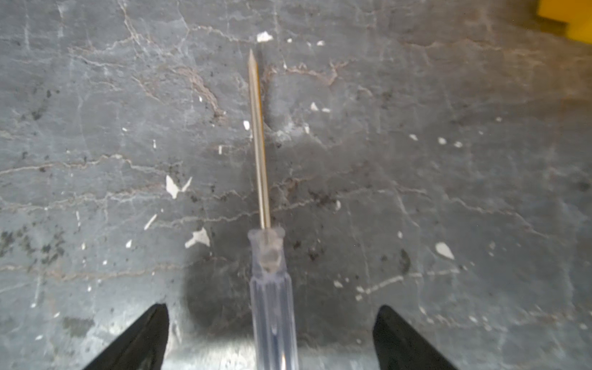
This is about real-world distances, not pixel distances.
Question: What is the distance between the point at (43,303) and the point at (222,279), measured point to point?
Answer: Approximately 7.9 cm

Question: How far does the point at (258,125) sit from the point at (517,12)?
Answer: Approximately 13.0 cm

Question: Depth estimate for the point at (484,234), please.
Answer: Approximately 11.9 cm

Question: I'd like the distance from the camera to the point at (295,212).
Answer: Approximately 11.0 cm

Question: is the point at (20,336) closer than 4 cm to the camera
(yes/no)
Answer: No

